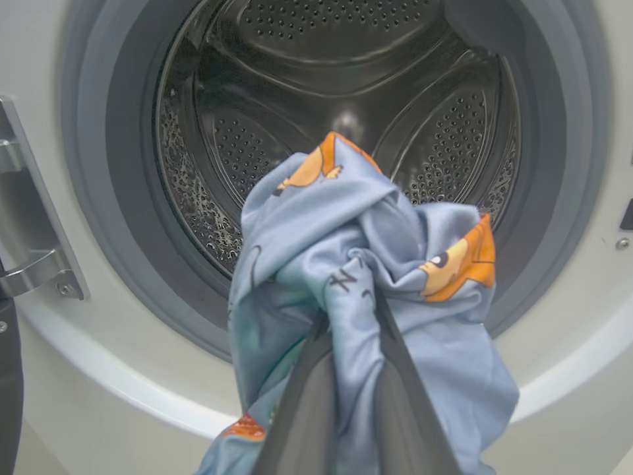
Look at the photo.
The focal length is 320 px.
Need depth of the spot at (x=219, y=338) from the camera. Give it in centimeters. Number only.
27.0
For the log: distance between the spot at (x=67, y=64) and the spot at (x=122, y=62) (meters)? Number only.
0.029
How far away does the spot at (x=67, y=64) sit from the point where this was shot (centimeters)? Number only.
19.0
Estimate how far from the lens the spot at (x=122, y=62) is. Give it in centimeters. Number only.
19.3
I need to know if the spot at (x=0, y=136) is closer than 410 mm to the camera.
yes
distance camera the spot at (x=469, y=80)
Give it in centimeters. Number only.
47.8
